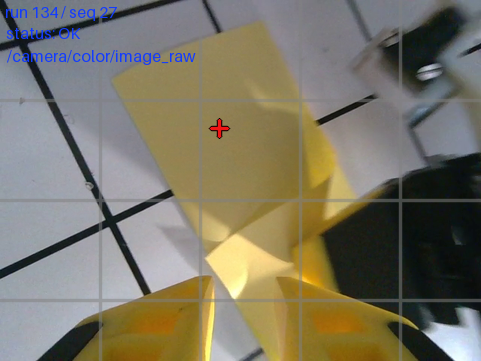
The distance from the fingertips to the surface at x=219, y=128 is 10.1 cm.
